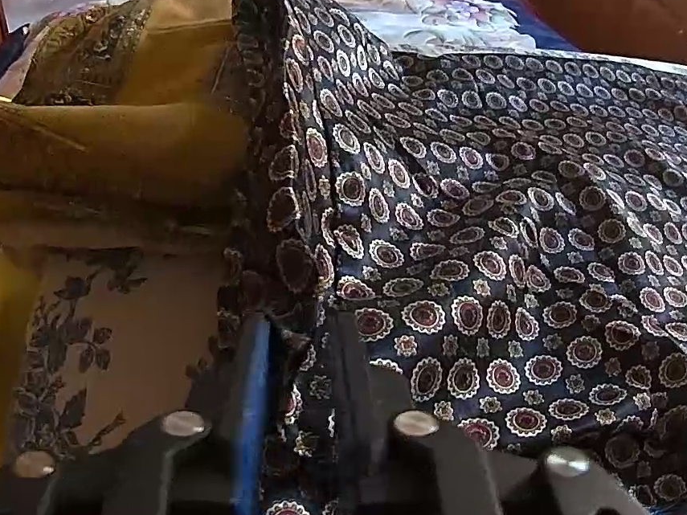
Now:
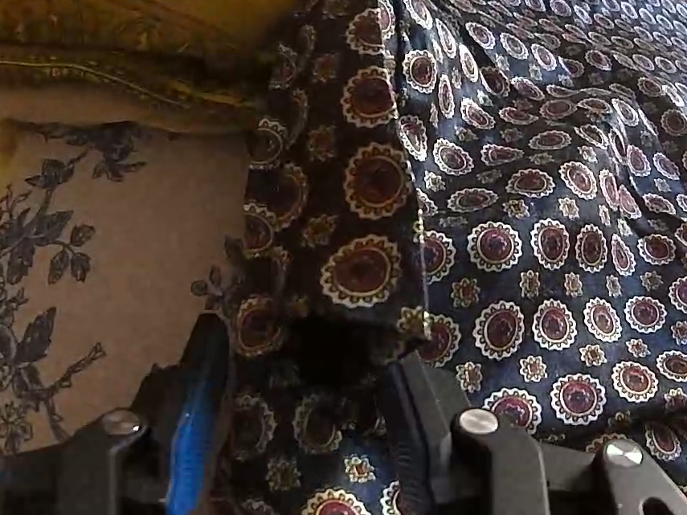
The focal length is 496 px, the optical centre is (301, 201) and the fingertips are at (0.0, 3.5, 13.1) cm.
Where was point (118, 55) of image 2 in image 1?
[121, 201]
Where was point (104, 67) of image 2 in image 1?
[111, 210]
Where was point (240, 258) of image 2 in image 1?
[216, 349]
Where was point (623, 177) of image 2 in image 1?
[532, 259]
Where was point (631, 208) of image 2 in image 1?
[539, 283]
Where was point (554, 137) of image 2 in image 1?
[470, 233]
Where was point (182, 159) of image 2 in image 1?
[174, 274]
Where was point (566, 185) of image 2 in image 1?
[479, 270]
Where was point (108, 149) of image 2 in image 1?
[117, 268]
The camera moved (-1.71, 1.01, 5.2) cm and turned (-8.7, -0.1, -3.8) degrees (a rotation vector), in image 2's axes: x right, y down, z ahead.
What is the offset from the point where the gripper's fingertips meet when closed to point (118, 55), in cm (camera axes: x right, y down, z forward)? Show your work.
In image 1: (121, 201)
Lens distortion: too large to triangulate
Depth by eye ≈ 13.6 cm
Right of the camera ≈ -5.5 cm
Down from the camera ≈ -4.4 cm
Offset = (right, down, depth) - fingertips = (-5.5, -4.4, 13.6) - (0.0, 3.5, 13.1) = (-5.5, -7.9, 0.5) cm
Between the fingers? no
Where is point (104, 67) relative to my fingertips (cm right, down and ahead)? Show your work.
In image 1: (111, 210)
Lens distortion: too large to triangulate
Depth by eye ≈ 13.6 cm
Right of the camera ≈ -5.9 cm
Down from the camera ≈ -4.0 cm
Offset = (right, down, depth) - fingertips = (-5.9, -4.0, 13.6) - (0.0, 3.5, 13.1) = (-5.9, -7.5, 0.5) cm
Between the fingers? no
